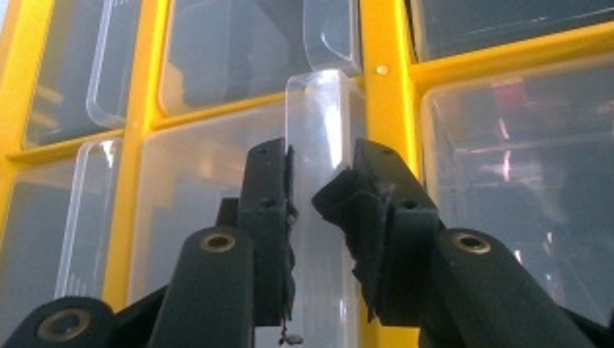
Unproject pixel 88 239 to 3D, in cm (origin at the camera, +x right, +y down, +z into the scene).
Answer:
(-7.9, 2.4, 14.9)

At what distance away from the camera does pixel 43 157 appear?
0.187m

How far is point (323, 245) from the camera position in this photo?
0.093 metres

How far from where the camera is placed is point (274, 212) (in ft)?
0.263

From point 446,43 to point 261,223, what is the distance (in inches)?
3.04

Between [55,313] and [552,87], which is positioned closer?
[55,313]

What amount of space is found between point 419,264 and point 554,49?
0.220 feet

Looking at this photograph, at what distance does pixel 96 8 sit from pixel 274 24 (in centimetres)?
11.5

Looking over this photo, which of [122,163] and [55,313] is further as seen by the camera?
[122,163]

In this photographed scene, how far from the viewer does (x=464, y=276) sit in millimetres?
67

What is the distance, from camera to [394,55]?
0.389 ft

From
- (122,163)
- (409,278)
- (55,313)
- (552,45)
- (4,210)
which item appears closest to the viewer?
(55,313)

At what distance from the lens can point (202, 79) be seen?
155mm

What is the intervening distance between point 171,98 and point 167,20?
0.037 meters

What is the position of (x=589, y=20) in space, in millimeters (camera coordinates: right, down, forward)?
(69, -38, 107)

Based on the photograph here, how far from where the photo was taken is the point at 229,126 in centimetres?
14.2

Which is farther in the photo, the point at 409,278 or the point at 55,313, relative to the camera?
the point at 409,278

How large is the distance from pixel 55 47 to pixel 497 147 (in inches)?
8.49

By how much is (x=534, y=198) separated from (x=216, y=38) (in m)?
0.118

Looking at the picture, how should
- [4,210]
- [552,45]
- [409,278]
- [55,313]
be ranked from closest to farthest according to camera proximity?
[55,313] < [409,278] < [552,45] < [4,210]

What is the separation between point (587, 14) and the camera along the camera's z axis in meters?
0.107

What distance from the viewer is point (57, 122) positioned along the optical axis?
0.191 meters

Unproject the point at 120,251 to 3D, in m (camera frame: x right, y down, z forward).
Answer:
(-0.065, 0.027, 0.144)
